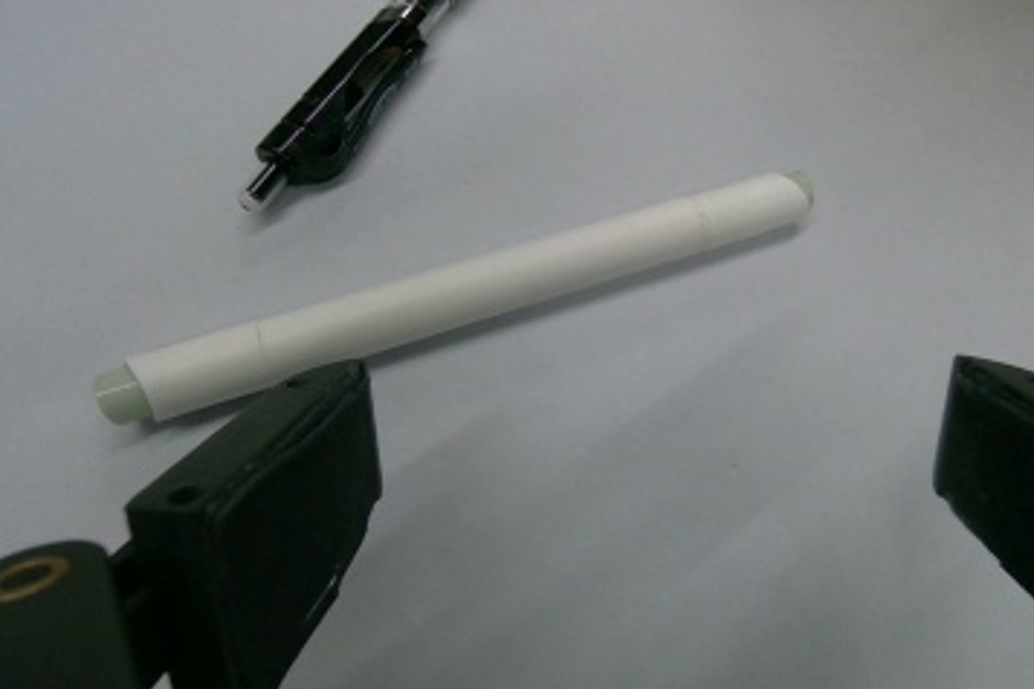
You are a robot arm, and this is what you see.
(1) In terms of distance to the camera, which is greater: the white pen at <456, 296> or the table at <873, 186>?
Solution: Probably the table.
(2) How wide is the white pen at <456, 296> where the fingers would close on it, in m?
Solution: Looks like 0.012 m.
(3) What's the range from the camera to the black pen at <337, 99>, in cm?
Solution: I'd estimate 14.1 cm.
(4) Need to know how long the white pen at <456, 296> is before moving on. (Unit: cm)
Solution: Maybe 14.9 cm.
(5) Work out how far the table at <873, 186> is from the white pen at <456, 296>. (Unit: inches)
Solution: Looks like 4.2 in.
